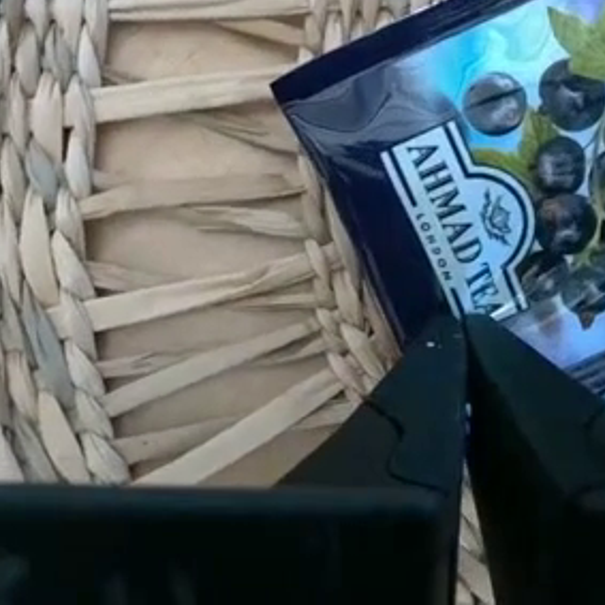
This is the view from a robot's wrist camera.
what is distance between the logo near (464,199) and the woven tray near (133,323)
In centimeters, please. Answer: 5.5 cm
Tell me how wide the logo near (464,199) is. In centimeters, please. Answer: 1.7 cm
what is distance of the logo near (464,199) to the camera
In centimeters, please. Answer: 10.2 cm
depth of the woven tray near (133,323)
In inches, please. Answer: 4.3 in
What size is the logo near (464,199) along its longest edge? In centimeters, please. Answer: 3.0 cm
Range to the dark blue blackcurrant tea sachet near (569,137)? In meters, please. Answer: 0.102 m
